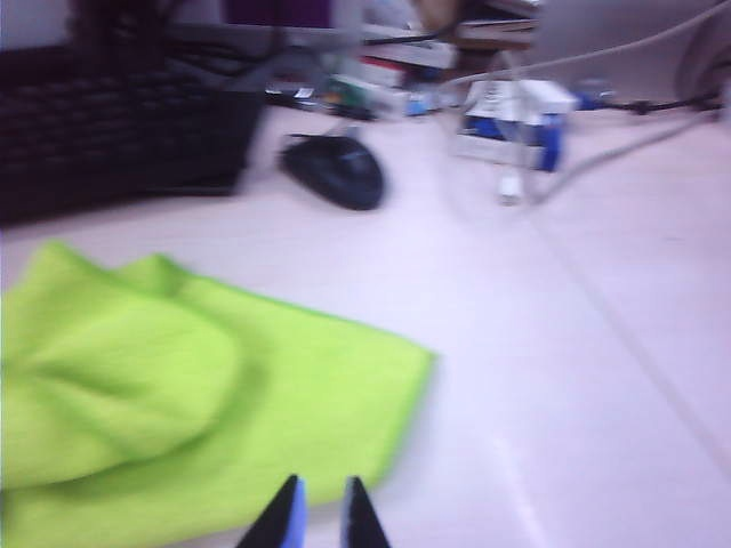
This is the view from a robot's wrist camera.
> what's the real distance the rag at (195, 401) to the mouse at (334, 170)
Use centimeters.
22.1 centimetres
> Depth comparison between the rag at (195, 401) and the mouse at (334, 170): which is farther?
the mouse
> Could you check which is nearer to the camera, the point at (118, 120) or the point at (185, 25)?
the point at (118, 120)
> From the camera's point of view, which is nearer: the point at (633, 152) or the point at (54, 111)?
the point at (54, 111)
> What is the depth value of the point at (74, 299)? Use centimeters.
26.1 centimetres
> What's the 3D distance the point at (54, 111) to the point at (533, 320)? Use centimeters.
38.2 centimetres
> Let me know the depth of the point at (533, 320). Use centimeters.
31.8 centimetres
